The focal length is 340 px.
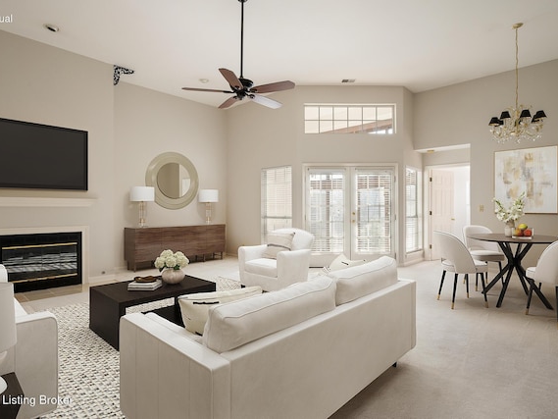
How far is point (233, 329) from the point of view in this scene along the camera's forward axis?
137cm

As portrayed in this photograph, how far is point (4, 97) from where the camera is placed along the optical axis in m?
4.44

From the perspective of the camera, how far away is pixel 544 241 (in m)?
3.80

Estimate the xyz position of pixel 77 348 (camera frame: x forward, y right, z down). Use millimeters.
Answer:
(2818, -1675, 1160)

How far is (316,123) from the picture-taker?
6662 mm

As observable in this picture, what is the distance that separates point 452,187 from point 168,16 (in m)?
6.59

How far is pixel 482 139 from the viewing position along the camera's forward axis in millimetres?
6133

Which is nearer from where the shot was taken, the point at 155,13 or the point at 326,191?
the point at 155,13

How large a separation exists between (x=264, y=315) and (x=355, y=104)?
19.1 feet

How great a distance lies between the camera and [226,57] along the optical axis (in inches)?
206

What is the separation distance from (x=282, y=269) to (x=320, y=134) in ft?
10.4

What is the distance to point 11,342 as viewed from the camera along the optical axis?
131 centimetres

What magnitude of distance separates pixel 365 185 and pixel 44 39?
558 cm

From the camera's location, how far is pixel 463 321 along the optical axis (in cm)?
358

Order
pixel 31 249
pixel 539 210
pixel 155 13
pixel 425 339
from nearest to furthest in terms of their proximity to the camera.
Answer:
pixel 425 339
pixel 155 13
pixel 31 249
pixel 539 210

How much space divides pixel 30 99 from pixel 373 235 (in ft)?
19.4

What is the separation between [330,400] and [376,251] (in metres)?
5.08

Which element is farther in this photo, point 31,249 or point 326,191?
point 326,191

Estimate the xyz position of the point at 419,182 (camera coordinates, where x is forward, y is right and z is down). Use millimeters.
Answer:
(7194, 2960, -580)

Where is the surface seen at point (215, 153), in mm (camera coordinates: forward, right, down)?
(7720, -1452, -1272)

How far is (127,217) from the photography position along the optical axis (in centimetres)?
628

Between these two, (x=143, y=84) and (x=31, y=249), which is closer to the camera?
(x=31, y=249)

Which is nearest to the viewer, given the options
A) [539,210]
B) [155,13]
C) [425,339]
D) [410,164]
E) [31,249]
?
[425,339]
